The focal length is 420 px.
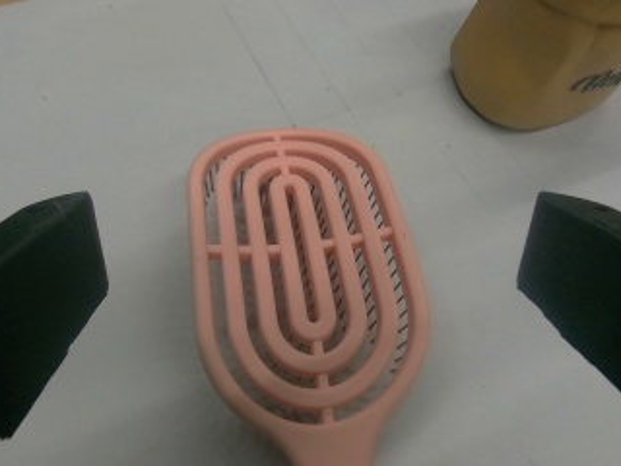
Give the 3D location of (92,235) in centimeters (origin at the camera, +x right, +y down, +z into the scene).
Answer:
(-4.4, 0.1, 8.2)

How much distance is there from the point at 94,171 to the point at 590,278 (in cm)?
19.2

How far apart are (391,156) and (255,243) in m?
0.10

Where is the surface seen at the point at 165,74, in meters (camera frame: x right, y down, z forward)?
(-0.078, -0.085, 0.223)

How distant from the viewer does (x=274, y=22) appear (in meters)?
0.25

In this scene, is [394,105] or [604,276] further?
[394,105]

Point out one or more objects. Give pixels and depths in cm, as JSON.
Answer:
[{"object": "pink hairbrush", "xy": [307, 292], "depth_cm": 14.0}, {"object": "tan pouch", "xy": [559, 59], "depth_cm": 17.7}]

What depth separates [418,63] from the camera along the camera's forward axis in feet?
0.78

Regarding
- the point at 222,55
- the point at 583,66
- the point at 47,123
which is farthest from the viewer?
the point at 222,55

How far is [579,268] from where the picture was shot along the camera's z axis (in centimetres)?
7.8

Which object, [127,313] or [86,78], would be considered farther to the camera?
[86,78]

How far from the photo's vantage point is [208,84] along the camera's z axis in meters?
0.22

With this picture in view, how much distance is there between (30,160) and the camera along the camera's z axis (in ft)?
0.63

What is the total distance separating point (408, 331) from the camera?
5.38 inches

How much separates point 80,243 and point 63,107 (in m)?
0.17

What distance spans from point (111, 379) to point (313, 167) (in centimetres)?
10.7

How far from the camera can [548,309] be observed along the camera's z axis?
0.282 feet

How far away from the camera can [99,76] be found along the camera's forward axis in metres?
0.22
